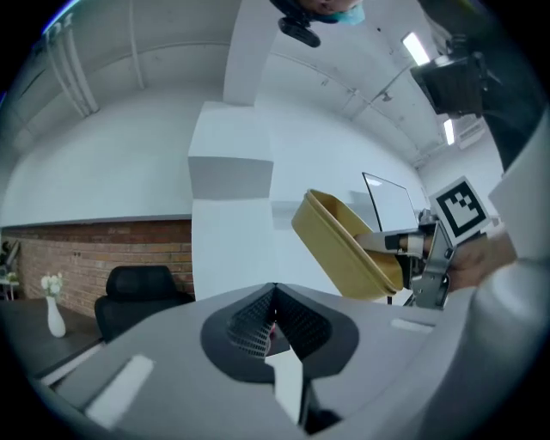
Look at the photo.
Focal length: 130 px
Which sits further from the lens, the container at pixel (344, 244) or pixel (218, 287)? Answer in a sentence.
From the camera's viewpoint, the farther of pixel (218, 287) and the container at pixel (344, 244) is pixel (218, 287).
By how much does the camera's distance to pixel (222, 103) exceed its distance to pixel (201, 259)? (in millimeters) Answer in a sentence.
Taking pixel (201, 259) as the reference, pixel (222, 103) is farther away by 117 millimetres.
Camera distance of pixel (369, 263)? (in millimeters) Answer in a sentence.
The estimated depth of pixel (369, 263) from the camera is 112 millimetres.
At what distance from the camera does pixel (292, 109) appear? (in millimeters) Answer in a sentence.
Looking through the camera, pixel (292, 109) is about 1204 millimetres away.
